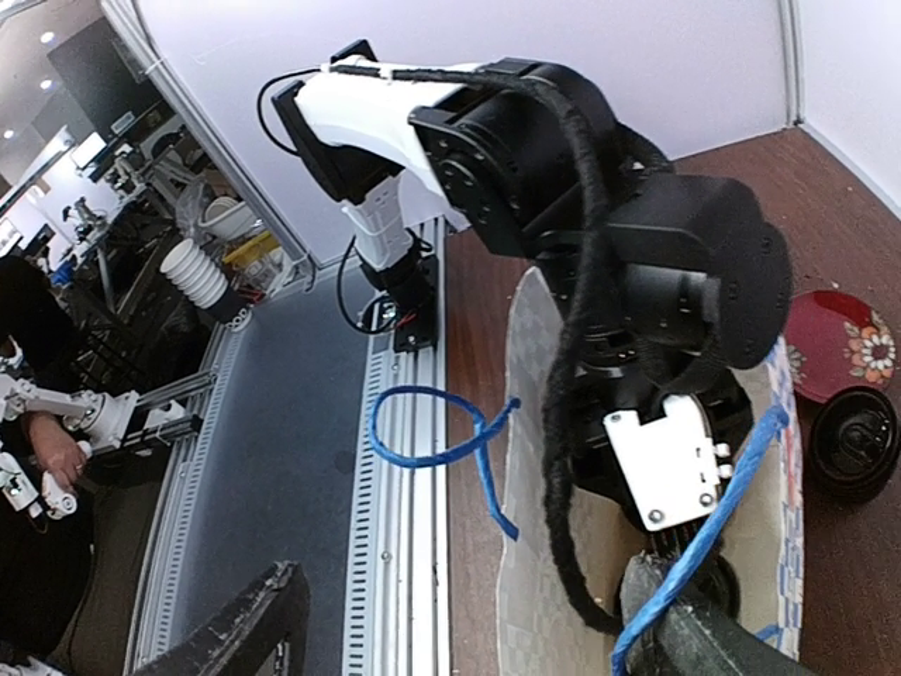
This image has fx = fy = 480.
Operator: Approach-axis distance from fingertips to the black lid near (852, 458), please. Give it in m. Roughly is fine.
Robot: ~0.18 m.
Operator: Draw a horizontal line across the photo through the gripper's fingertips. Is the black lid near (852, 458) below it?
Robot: No.
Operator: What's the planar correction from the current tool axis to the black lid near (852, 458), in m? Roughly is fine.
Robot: 0.34 m to the right and 0.13 m down.
